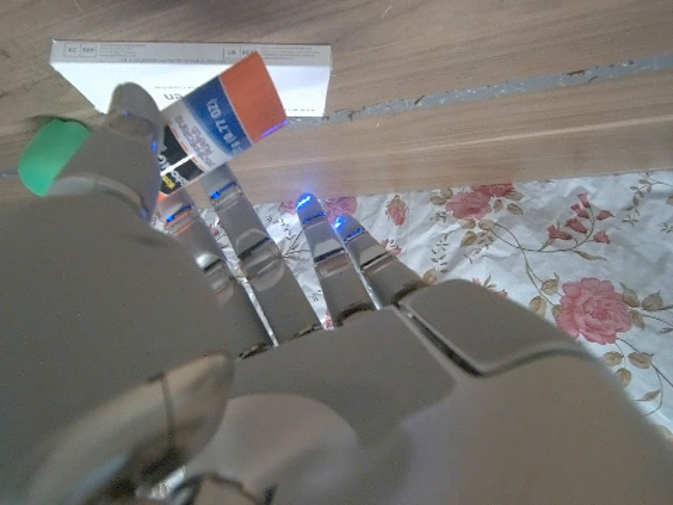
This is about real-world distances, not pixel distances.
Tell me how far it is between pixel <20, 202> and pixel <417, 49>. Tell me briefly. distance from pixel <20, 202> to pixel <417, 49> is roughly 0.720 m
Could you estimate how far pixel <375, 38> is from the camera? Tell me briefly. The photo places pixel <375, 38> at a depth of 0.212 m.
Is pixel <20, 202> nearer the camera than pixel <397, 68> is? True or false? False.
